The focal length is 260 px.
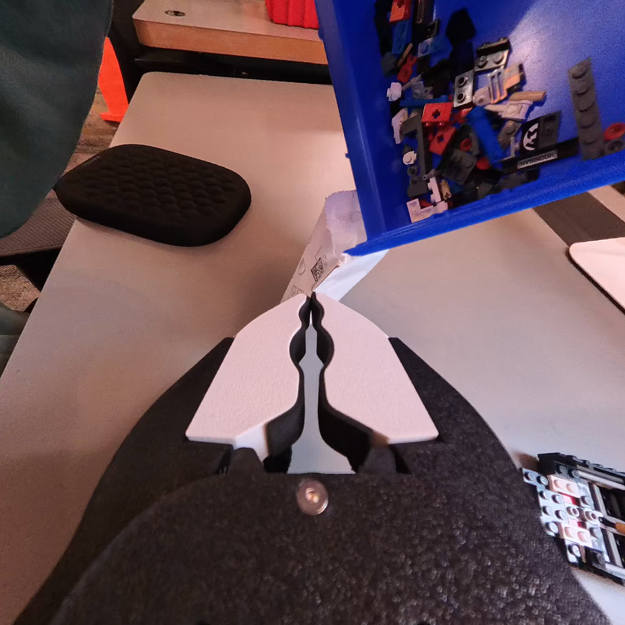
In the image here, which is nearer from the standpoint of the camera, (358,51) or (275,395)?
(275,395)

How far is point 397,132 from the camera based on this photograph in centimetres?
14.3

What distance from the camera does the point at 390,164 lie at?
0.460 feet

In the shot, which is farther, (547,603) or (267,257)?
(267,257)

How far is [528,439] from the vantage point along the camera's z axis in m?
0.19

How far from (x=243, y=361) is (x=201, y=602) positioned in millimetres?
55

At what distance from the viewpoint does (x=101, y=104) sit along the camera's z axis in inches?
72.20

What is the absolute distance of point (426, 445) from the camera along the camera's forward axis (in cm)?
6.2

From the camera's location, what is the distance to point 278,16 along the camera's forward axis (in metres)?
0.52

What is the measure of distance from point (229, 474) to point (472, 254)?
331 millimetres

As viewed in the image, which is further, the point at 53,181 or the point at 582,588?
the point at 53,181

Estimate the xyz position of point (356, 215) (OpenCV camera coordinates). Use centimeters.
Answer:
(2.7, -6.0, 16.2)

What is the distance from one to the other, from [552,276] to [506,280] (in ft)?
0.21

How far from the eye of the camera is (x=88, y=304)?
0.693 feet

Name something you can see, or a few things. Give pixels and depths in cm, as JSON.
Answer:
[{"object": "table", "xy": [202, 135], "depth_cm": 37.9}, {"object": "part-built model", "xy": [581, 514], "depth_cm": 15.9}, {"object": "white bag", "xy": [324, 257], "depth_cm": 14.4}, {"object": "blue bin", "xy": [355, 101], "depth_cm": 13.9}]

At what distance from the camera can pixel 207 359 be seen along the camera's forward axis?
0.09 m

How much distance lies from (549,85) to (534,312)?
0.22 meters

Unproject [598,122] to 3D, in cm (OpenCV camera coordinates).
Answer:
(11.3, -7.5, 10.3)
